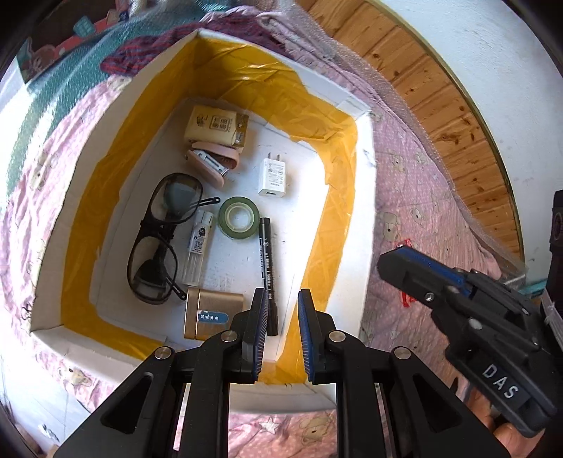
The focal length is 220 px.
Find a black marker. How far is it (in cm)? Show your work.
Pixel: (267, 267)
Edge pixels: (263, 217), (273, 336)
Size in the image = √((273 − 263)² + (336 − 217)²) = 119 px
True size ≈ 14.0 cm
Distance from the camera = focal length × true size / size in the image = 220 × 14.0 / 119 = 25.9 cm
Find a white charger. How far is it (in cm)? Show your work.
Pixel: (272, 178)
Edge pixels: (259, 176), (285, 178)
Size in the image = √((285 − 259)² + (178 − 176)²) = 26 px
True size ≈ 3.3 cm
Distance from the camera = focal length × true size / size in the image = 220 × 3.3 / 26 = 27.9 cm
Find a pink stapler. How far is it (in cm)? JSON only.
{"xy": [210, 163], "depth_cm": 22.6}
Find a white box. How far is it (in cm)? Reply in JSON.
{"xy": [366, 197], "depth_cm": 18.1}
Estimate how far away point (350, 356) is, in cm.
6.7
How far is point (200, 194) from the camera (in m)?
0.225
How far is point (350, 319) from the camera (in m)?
0.148
